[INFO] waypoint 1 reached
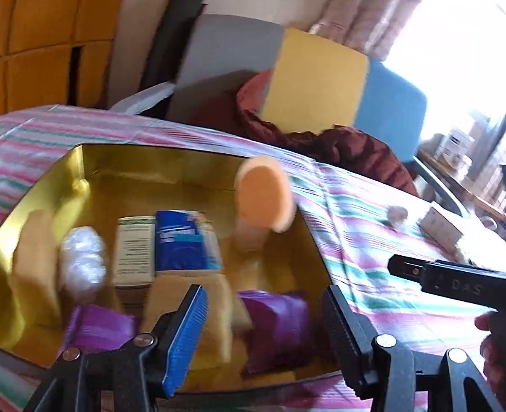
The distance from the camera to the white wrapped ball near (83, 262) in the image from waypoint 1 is 15.2 cm.
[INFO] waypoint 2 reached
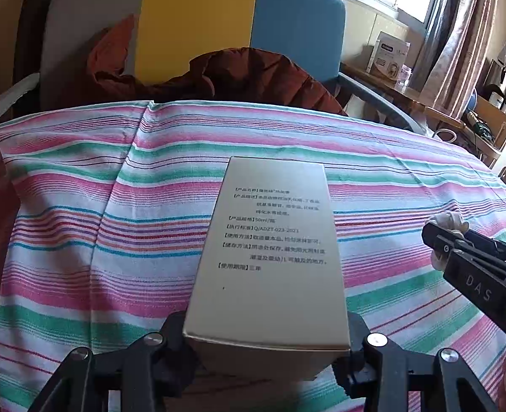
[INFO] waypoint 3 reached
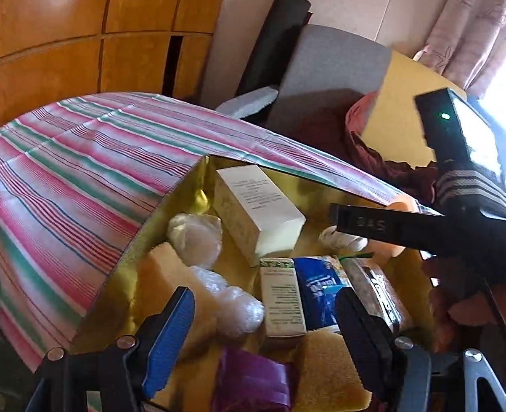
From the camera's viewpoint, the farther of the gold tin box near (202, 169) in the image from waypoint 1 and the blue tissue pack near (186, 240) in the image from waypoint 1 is the gold tin box.
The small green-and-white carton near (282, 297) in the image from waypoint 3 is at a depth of 18.7 cm.
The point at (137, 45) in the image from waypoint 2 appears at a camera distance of 64.7 cm.
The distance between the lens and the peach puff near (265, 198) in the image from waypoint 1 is 22.7 cm.
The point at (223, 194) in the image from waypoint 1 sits 33.8 cm from the camera.
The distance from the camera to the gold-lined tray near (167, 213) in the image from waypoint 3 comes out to 23.3 cm.
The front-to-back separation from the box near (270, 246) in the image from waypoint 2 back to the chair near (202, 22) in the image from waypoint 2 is 58.0 cm.
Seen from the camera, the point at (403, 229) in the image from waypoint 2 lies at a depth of 21.3 cm.
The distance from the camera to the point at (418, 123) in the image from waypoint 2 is 92.8 cm.
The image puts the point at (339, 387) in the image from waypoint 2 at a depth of 9.8 cm.
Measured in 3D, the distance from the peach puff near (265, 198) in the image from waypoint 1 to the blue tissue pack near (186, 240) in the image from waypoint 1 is 7.8 cm.
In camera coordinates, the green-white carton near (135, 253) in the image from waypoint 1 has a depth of 18.0 cm.
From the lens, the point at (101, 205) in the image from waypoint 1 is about 26.5 cm away.
